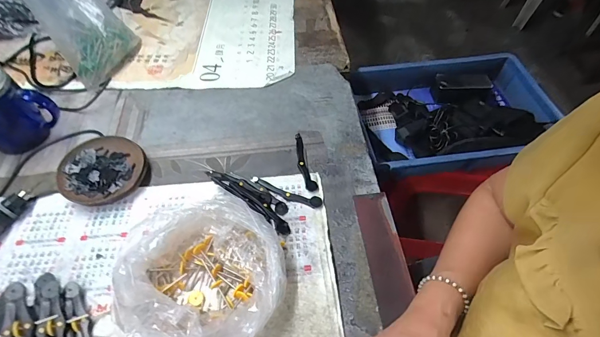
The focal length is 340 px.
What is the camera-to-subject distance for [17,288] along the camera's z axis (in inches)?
14.93

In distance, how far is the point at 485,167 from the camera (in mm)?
683

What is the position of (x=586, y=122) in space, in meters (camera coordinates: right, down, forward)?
(0.206, -0.033, 0.238)

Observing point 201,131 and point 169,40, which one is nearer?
point 201,131

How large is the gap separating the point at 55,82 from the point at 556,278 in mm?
779

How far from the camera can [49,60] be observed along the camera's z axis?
2.165ft

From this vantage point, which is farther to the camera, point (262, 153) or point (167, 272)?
point (262, 153)

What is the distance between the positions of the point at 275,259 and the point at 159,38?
55.6 centimetres

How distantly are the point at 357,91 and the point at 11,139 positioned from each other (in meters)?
0.675

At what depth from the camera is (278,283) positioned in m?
0.382

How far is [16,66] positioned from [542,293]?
0.874 meters

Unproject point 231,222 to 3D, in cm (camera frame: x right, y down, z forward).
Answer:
(-8.4, 6.7, 41.6)

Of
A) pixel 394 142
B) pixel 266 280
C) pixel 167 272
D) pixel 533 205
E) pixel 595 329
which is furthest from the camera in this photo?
pixel 394 142

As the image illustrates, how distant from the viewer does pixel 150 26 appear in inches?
28.65

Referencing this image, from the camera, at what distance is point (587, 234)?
0.729 ft

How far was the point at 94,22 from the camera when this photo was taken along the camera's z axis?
596mm

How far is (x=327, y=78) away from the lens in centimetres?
63.2

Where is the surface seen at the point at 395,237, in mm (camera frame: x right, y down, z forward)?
(128, 92, 447)

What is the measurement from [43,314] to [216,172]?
0.849 feet

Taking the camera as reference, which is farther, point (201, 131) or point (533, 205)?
point (201, 131)

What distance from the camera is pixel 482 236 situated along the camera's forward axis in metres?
0.353

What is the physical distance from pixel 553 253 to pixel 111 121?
2.036 ft

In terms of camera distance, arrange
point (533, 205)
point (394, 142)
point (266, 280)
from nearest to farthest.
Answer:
1. point (533, 205)
2. point (266, 280)
3. point (394, 142)
